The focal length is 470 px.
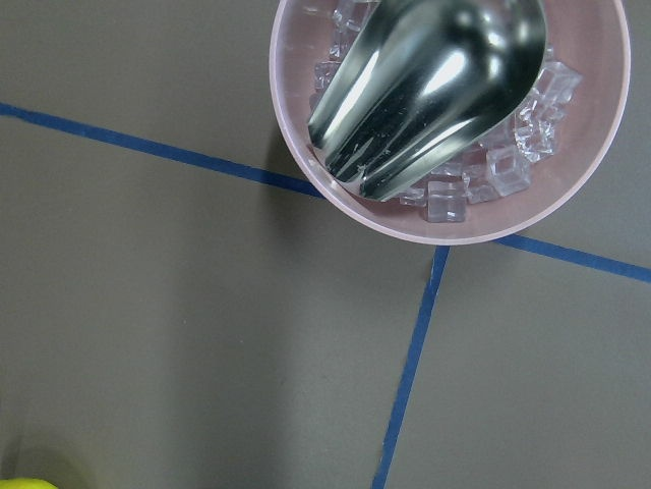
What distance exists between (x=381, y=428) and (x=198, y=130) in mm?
272

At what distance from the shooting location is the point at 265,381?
37.0 centimetres

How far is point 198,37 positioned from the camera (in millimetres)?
358

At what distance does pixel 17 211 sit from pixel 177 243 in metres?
0.129

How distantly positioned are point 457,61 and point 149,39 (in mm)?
233

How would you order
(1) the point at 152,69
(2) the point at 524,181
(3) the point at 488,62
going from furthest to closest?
(1) the point at 152,69, (2) the point at 524,181, (3) the point at 488,62

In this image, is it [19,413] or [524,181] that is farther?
[19,413]

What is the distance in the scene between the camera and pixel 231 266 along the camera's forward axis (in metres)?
0.367

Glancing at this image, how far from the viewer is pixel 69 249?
0.369m

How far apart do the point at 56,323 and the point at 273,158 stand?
0.216m

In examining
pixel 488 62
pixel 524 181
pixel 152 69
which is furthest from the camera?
pixel 152 69

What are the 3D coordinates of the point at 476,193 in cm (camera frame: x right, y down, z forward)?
(10.0, -3.3, 31.4)

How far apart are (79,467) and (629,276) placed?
0.458m

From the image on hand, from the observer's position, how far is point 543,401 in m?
0.366

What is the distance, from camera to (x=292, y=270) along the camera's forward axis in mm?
365

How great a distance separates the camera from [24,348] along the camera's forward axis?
37.3 cm

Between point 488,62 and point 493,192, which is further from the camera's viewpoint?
point 493,192

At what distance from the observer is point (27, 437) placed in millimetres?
377

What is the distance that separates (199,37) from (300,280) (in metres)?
0.201

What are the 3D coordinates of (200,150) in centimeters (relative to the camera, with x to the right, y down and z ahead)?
(-9.7, -7.1, 36.2)

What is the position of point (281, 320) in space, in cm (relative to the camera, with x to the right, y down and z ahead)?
(-3.6, 6.1, 36.8)

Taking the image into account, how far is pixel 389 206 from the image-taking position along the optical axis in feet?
1.022

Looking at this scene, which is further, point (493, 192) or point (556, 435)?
point (556, 435)
